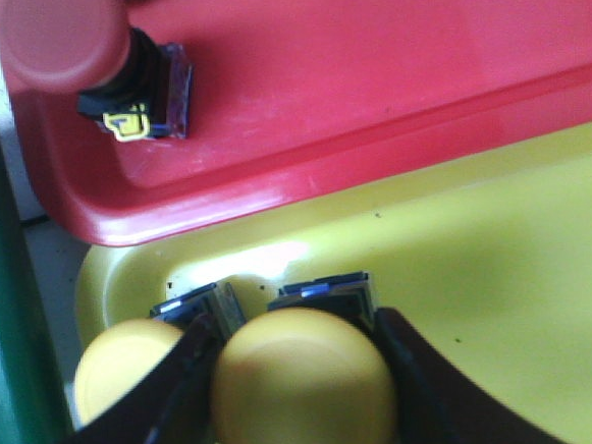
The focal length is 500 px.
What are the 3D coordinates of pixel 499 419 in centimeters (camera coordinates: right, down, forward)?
(2.9, 2.8, 7.2)

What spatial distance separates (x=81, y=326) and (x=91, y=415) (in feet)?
0.194

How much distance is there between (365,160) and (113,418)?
0.126 m

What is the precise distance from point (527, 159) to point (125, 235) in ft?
0.510

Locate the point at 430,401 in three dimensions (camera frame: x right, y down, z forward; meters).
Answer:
(0.020, 0.027, 0.077)

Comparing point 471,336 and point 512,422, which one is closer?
point 512,422

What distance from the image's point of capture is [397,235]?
207 millimetres

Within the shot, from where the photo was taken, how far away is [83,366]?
0.139 metres

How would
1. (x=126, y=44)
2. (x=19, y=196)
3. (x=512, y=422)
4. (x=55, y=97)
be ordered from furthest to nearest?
(x=19, y=196), (x=55, y=97), (x=126, y=44), (x=512, y=422)

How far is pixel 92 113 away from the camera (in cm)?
17.7

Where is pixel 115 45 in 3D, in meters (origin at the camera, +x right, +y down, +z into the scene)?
(-0.050, -0.049, 0.139)

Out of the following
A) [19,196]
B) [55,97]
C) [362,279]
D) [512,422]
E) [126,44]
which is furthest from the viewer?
[19,196]

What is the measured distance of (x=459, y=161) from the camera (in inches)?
7.60

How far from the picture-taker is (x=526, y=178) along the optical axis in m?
0.202

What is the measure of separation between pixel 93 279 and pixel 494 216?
0.519 feet

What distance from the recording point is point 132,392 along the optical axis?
81mm

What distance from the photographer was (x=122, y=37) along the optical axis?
0.140 metres

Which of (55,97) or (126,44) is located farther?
(55,97)

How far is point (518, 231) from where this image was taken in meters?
0.202

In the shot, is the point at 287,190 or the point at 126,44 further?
the point at 287,190

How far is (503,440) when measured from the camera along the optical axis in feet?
0.218

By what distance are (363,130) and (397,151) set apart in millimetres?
29
